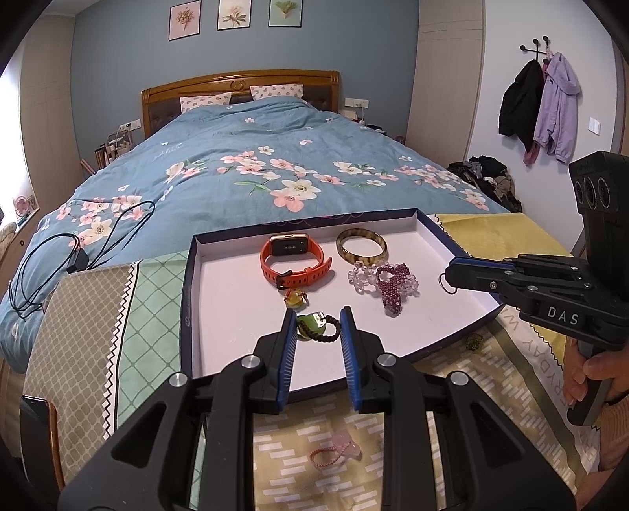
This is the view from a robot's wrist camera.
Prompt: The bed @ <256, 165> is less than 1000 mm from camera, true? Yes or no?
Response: Yes

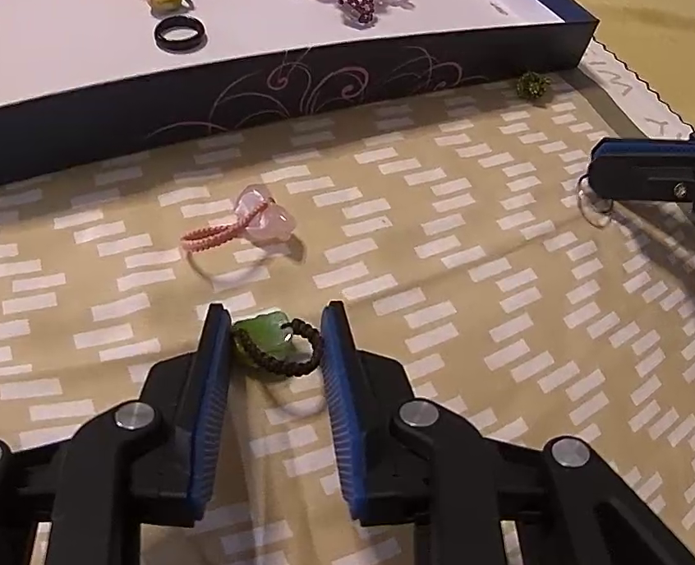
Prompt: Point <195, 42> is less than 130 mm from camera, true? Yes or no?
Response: No

